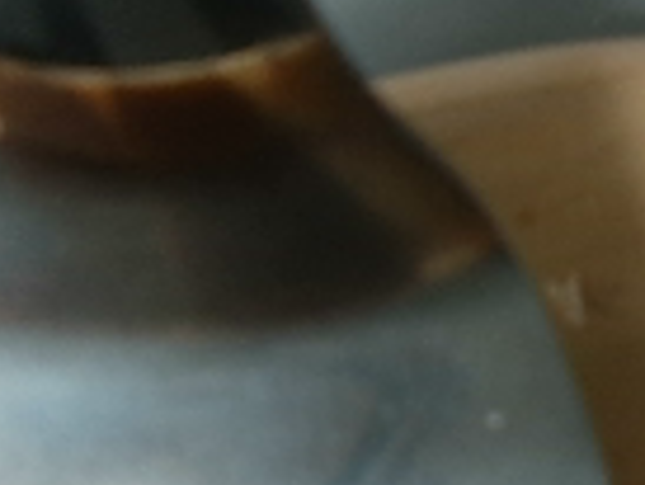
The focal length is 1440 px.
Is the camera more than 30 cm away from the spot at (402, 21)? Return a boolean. false
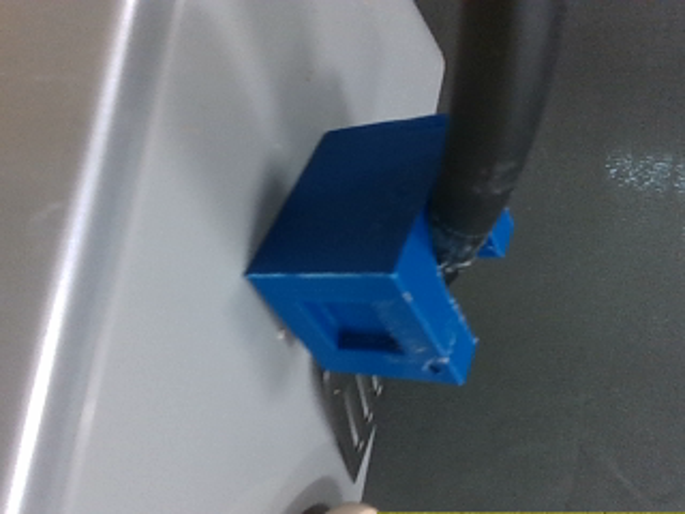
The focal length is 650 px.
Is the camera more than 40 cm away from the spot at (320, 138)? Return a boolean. false
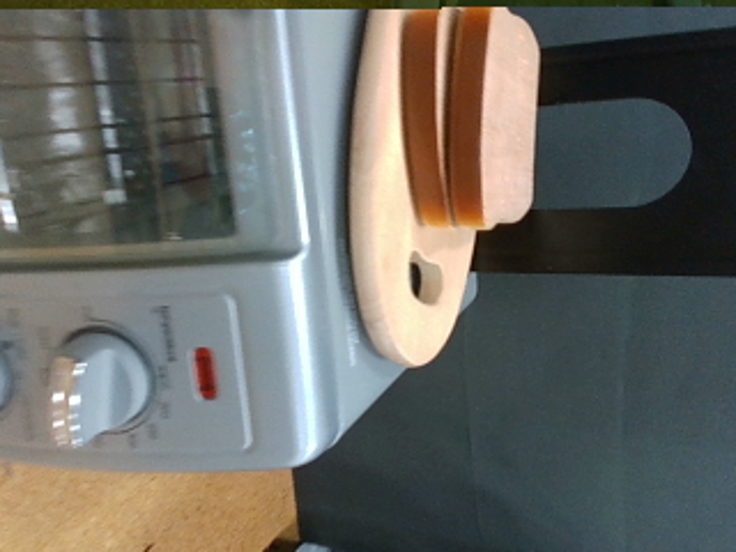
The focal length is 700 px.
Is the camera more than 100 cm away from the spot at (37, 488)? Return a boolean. false
